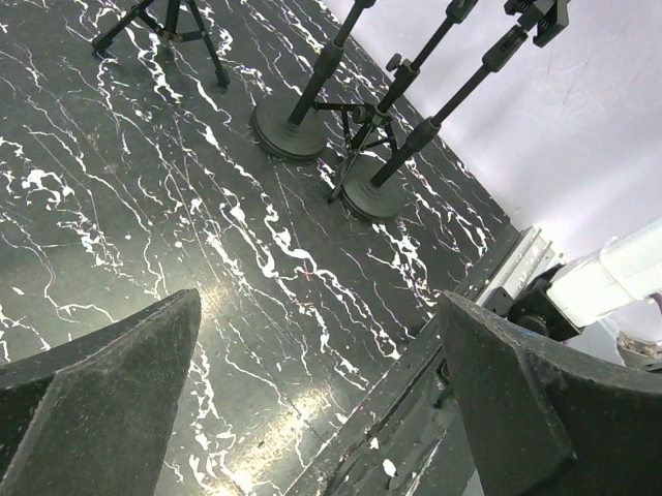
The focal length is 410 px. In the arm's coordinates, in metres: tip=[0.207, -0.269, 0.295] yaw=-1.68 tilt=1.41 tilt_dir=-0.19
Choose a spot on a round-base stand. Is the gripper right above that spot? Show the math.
Round-base stand: pixel (297, 144)
Spot straight below the gripper: (183, 407)
Gap right in the image ≈ 0.085 m
Gap up in the image ≈ 0.335 m
Image right, in the arm's axes = (cos(yaw), sin(yaw)) = (cos(-1.68), sin(-1.68)) = (-0.109, -0.994)
Image up, in the arm's axes = (-sin(yaw), cos(yaw)) = (0.994, -0.109)
Move = gap right × image right + gap up × image up = 0.085 × (-0.109, -0.994) + 0.335 × (0.994, -0.109) = (0.324, -0.121) m
Goal = tip + move = (0.207, -0.269) + (0.324, -0.121) = (0.531, -0.390) m
Distance to move = √(0.324² + (-0.121)²) = 0.346 m
Lined up (within 0.02 m)? 0.346 ≥ 0.02, so no
